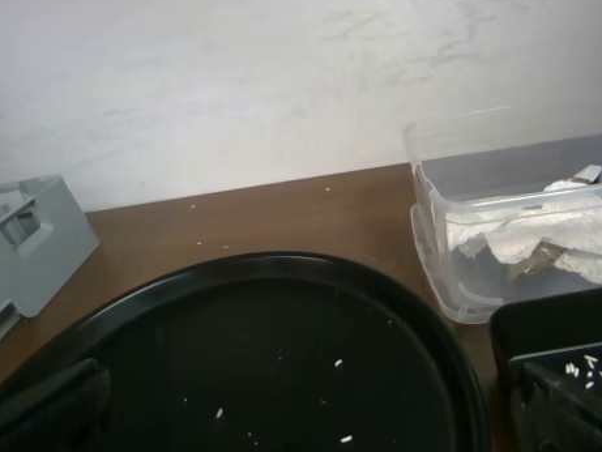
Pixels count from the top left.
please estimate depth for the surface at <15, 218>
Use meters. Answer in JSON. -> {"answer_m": 0.458}
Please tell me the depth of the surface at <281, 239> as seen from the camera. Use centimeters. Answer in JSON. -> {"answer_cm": 49.2}
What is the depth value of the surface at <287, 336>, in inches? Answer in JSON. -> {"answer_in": 13.6}
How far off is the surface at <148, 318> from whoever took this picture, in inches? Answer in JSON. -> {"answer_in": 16.0}
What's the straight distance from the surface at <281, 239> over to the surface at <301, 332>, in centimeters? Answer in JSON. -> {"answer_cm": 16.5}
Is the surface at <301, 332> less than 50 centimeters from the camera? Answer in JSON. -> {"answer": true}
